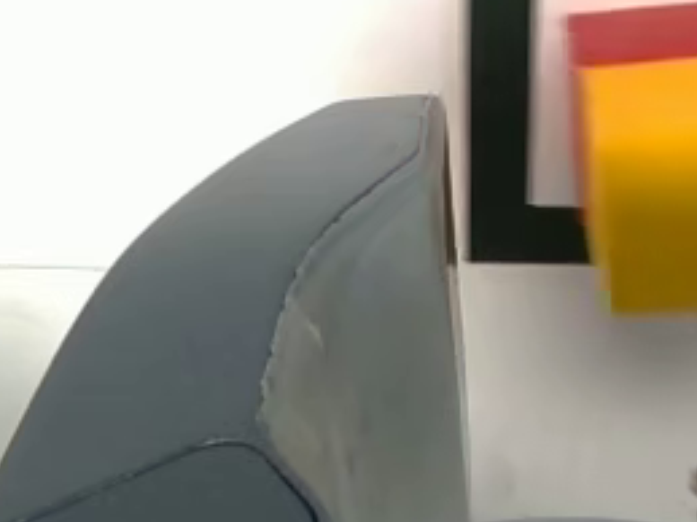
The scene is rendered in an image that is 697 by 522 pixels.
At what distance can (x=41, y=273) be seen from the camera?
31.4cm

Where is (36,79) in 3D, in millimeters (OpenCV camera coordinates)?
(-83, -49, 284)

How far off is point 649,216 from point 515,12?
8.5 centimetres

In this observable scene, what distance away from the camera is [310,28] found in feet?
0.878

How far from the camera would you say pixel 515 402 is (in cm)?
31.6

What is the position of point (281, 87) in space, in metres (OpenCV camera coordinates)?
(-0.017, -0.046, 0.277)

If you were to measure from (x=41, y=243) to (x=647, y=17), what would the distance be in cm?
18.0

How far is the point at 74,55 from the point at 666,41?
15.2cm

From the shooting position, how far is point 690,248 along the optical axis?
197 mm

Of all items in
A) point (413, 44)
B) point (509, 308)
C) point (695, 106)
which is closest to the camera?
point (695, 106)

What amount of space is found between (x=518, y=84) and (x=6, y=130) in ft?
0.457

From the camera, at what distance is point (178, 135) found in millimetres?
287

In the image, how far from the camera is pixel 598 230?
20.2 cm

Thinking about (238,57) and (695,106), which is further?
(238,57)

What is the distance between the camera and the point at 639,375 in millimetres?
307

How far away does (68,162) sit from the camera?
296mm

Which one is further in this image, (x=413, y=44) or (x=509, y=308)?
(x=509, y=308)

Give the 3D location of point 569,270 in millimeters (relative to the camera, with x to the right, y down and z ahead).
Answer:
(62, 2, 292)

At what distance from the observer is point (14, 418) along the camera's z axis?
0.343 meters

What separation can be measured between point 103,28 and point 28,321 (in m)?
0.098

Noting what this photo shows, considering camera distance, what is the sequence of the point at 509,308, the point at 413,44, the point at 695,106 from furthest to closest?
the point at 509,308 → the point at 413,44 → the point at 695,106

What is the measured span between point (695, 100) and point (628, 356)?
0.403 ft
